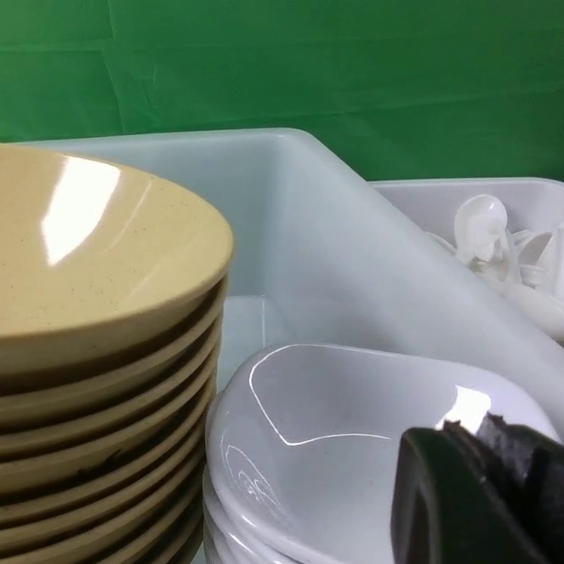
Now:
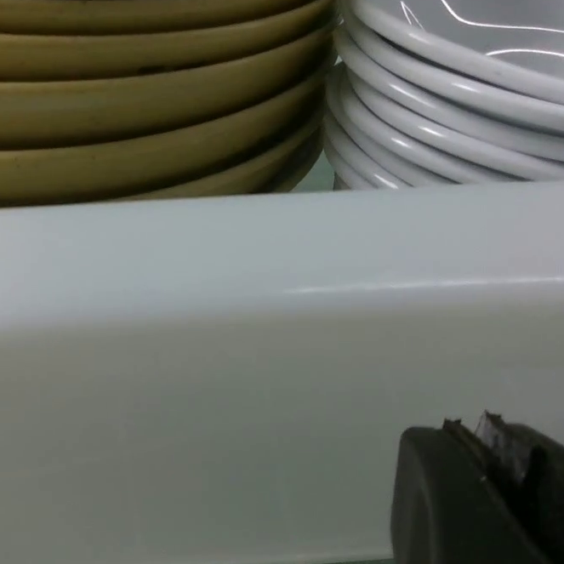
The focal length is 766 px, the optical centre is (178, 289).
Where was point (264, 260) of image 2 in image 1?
out of view
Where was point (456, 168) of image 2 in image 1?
out of view
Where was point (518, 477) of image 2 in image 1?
on the gripper
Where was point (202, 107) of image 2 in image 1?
[100, 554]
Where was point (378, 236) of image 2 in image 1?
out of view
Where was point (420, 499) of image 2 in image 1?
on the gripper
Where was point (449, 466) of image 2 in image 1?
on the gripper
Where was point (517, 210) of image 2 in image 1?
out of view
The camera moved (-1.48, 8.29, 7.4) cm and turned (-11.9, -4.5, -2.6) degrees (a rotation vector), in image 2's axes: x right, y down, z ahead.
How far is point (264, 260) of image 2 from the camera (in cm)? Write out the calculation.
Match in image 1: out of view, so can't triangulate
Depth by eye ≈ 12.5 cm
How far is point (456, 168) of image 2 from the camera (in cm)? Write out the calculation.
Match in image 1: out of view, so can't triangulate
Depth by eye ≈ 18.6 cm
